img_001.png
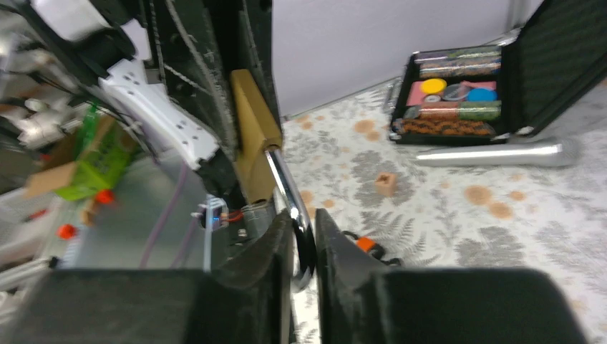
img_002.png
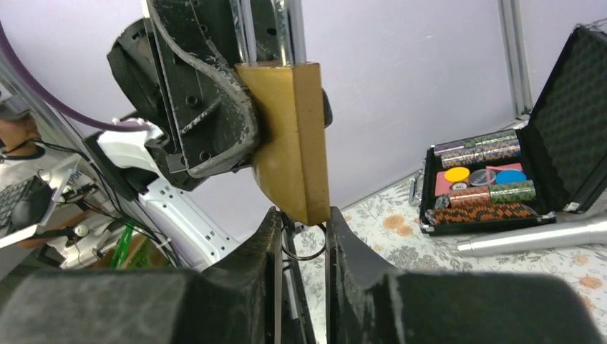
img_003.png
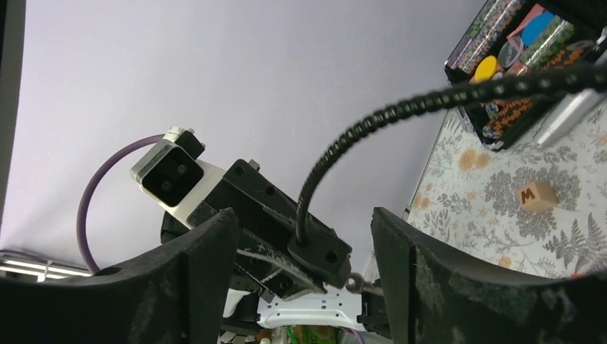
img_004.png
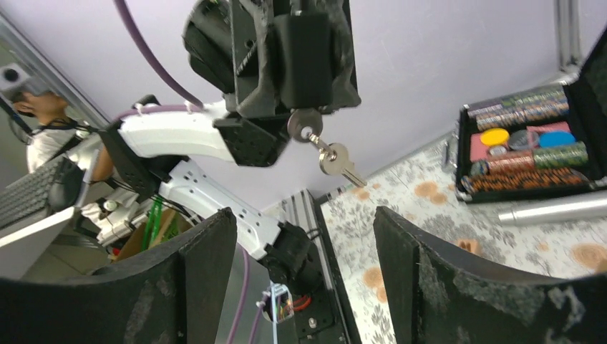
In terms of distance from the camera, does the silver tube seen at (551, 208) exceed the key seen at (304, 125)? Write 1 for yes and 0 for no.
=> 1
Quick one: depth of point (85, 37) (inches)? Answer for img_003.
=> 25.6in from the camera.
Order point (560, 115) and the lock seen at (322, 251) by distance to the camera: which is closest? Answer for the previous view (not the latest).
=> Going with the lock seen at (322, 251).
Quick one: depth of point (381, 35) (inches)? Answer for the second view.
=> It's roughly 27.9in from the lens.
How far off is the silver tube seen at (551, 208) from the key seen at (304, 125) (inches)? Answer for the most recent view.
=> It comes to 19.3in.
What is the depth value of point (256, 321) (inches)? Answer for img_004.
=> Looks like 23.2in.
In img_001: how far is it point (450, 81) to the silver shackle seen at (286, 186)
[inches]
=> Approximately 26.2in.
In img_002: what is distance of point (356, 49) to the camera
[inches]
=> 28.0in.
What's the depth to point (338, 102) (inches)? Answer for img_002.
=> Its depth is about 29.8in.
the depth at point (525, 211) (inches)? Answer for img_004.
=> Close to 18.5in.
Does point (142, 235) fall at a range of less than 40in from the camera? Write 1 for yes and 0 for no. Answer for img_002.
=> 1
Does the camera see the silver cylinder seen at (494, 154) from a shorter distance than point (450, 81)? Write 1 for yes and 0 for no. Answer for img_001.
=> 1
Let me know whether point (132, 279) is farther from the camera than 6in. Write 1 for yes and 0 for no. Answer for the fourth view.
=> 0
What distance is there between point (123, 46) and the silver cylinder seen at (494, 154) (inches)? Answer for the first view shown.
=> Around 24.0in, point to point.
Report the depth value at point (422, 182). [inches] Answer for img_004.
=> The camera is 26.0in from point (422, 182).
